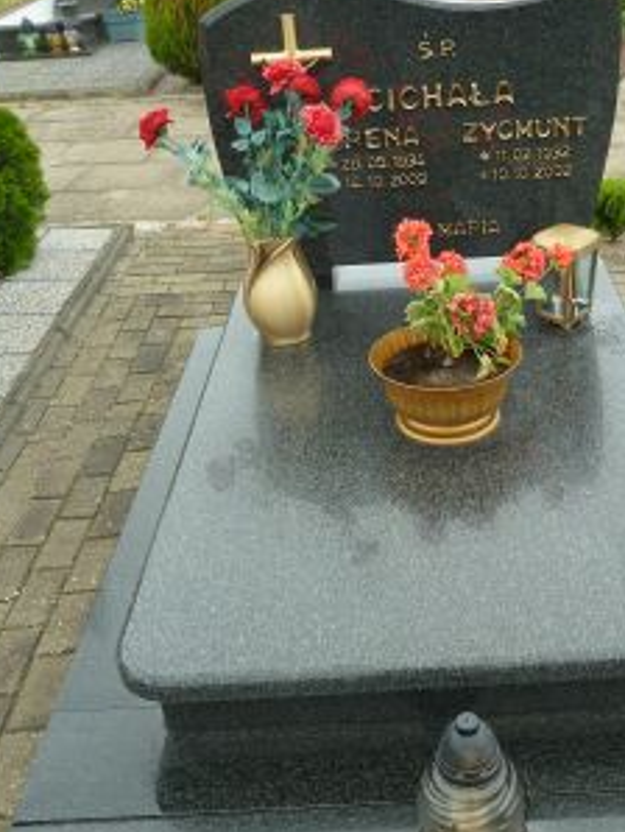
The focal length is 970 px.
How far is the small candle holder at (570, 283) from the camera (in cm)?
259.7
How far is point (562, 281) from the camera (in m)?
2.534
